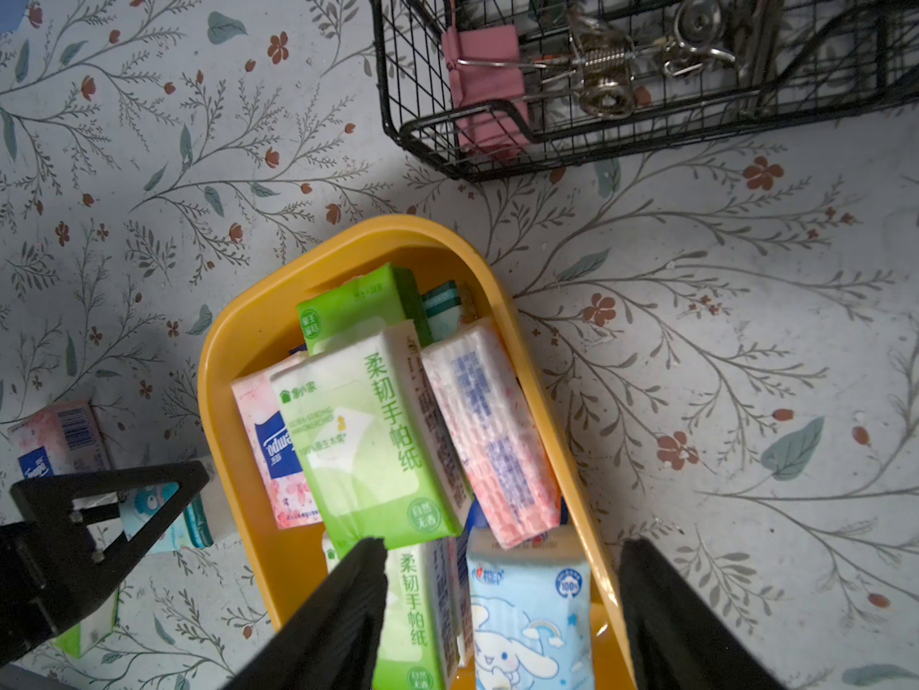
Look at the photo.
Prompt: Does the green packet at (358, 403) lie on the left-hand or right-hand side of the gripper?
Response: The answer is left.

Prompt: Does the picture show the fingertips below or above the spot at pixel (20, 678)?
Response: The fingertips appear above the spot at pixel (20, 678) in the picture.

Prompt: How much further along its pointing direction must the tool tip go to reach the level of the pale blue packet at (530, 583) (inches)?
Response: That'd be 1.5 inches.

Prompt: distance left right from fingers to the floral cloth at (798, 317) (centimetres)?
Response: 13.4 centimetres right.

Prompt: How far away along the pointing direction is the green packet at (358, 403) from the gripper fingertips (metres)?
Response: It's 0.058 metres.

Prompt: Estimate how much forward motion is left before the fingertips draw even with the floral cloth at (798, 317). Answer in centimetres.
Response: 10.4 centimetres or so.

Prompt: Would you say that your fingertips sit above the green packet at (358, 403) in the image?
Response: No.

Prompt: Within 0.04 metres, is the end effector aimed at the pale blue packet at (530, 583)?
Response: no

